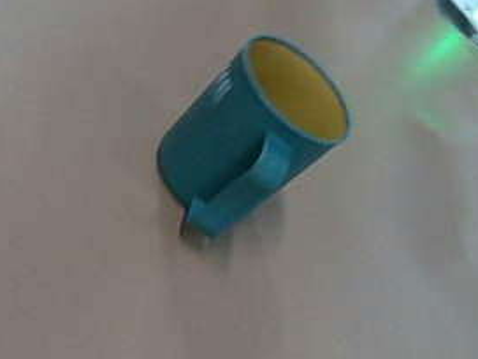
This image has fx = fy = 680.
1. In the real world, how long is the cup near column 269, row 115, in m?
around 0.117 m
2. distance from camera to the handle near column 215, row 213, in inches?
around 15.4 in
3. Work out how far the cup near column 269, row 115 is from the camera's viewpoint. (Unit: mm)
around 363 mm
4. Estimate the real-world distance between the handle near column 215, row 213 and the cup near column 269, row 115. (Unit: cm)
around 6.6 cm
